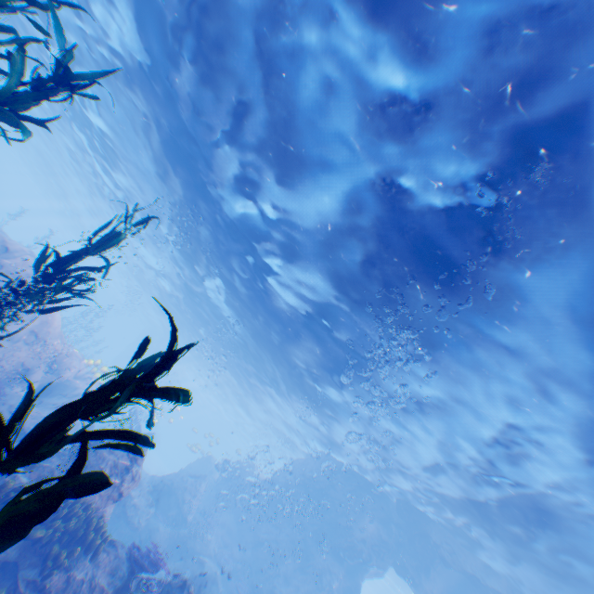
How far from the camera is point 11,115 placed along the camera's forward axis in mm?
3834

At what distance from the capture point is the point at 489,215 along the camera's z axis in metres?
6.41

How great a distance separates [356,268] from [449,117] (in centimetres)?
502

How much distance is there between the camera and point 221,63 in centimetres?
904

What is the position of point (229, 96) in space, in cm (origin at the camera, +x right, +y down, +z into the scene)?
(-217, -646, 959)

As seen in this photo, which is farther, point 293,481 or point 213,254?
point 293,481

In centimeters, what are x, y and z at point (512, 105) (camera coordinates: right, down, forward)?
(376, -334, 518)

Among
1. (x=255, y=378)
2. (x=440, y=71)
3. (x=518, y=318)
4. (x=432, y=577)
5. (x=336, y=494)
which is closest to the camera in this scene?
(x=440, y=71)

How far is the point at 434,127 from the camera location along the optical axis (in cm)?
617

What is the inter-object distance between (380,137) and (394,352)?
7398mm

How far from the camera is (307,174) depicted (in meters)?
9.21

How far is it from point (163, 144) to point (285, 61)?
29.7 feet

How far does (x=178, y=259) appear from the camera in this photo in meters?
22.5

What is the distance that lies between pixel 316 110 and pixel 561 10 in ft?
16.0

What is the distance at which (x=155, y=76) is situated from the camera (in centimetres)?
1164

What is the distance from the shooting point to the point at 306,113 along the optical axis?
26.3 ft

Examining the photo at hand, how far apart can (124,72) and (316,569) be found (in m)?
28.9

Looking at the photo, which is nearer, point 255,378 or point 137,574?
point 137,574

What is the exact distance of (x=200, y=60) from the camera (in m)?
9.55

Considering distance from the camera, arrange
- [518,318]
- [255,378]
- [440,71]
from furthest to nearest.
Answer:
[255,378] → [518,318] → [440,71]

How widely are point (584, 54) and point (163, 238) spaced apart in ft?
74.6

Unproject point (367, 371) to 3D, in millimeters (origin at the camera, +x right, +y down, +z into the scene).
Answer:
(3146, 3355, 13336)

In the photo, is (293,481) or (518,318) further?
(293,481)
